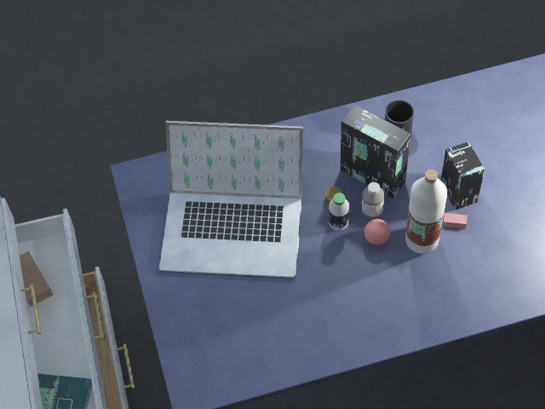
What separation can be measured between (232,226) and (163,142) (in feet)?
3.929

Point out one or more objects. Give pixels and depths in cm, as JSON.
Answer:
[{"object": "block", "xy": [455, 221], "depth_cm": 302.2}]

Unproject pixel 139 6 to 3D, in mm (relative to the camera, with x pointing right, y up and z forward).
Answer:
(-523, 777, 4524)

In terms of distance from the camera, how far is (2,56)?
441.8cm

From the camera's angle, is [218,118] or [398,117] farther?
[218,118]

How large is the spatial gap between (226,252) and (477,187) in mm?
677

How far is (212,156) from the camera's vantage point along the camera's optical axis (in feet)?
9.967

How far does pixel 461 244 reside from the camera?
118.52 inches

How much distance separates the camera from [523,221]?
9.971ft

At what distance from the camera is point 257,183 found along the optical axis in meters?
3.073

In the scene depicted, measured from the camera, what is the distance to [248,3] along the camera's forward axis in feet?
14.793

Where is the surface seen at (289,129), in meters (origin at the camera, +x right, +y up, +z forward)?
(0.043, 0.192, 2.973)

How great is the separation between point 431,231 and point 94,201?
60.93 inches

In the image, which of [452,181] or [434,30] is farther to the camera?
[434,30]

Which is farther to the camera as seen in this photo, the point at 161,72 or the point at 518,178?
the point at 161,72

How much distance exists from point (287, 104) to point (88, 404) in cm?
148.5

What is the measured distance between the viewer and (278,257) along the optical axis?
299.8 cm

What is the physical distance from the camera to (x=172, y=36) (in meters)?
4.439
